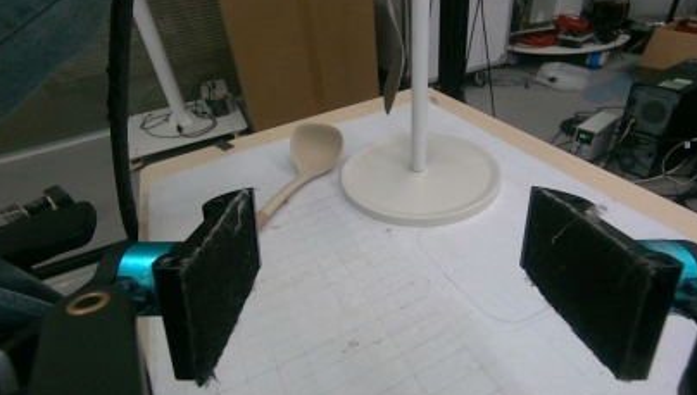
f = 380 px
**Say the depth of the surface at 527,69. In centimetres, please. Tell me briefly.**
The z-distance from the camera to the surface at 527,69 is 255.0 centimetres.

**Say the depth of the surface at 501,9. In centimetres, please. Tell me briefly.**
The z-distance from the camera to the surface at 501,9 is 229.3 centimetres.

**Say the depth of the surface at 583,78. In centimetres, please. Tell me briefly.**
The z-distance from the camera to the surface at 583,78 is 227.6 centimetres.

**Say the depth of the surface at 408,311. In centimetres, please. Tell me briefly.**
The z-distance from the camera to the surface at 408,311 is 33.5 centimetres.

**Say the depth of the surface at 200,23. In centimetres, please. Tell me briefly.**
The z-distance from the camera to the surface at 200,23 is 232.5 centimetres.

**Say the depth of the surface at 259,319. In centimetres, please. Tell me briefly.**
The z-distance from the camera to the surface at 259,319 is 34.6 centimetres.

